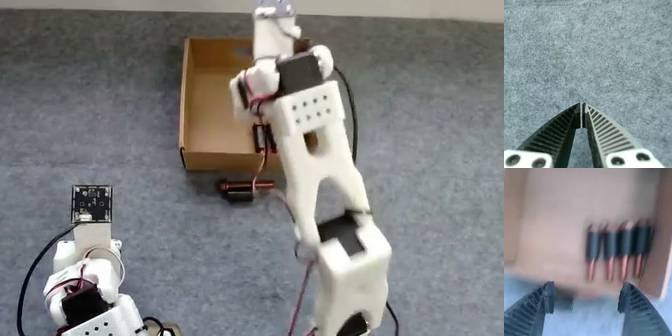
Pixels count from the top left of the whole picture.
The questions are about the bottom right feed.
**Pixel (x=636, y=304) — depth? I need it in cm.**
10.3 centimetres

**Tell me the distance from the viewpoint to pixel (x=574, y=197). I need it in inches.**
9.9 inches

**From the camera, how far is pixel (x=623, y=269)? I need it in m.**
0.248 metres

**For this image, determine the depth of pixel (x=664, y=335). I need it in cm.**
8.4 centimetres

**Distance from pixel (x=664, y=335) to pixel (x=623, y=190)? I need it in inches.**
7.8 inches

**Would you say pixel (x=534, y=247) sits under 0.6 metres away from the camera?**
yes

